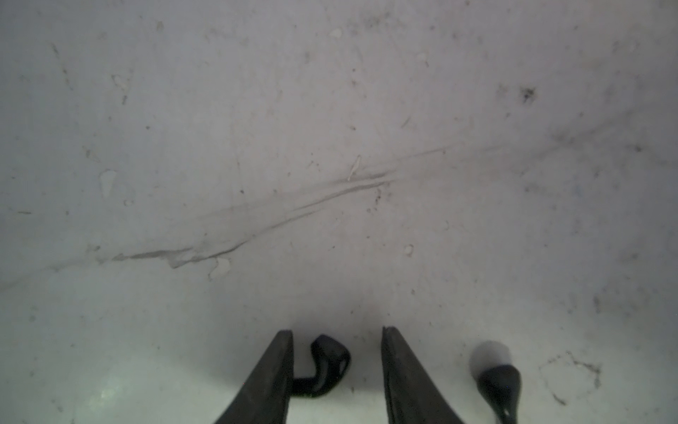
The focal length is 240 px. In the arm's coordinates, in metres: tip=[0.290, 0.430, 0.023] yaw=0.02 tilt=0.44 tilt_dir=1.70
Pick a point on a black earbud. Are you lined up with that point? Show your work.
Black earbud: at (328, 362)
Going straight down, the gripper lands at: (332, 336)
Gap right in the picture ≈ -0.001 m
Gap up in the picture ≈ -0.010 m
Picture right, in the arm's axes = (cos(yaw), sin(yaw)) = (cos(0.02), sin(0.02)) = (1.000, 0.020)
Picture up, in the arm's axes = (-sin(yaw), cos(yaw)) = (-0.020, 1.000)
Move = gap right × picture right + gap up × picture up = -0.001 × (1.000, 0.020) + (-0.010) × (-0.020, 1.000) = (-0.001, -0.010) m
Goal = tip + move = (0.290, 0.430) + (-0.001, -0.010) = (0.289, 0.420) m
Length of the move = √((-0.001)² + (-0.010)²) = 0.010 m
Lined up (within 0.02 m)? 0.010 < 0.02, so yes
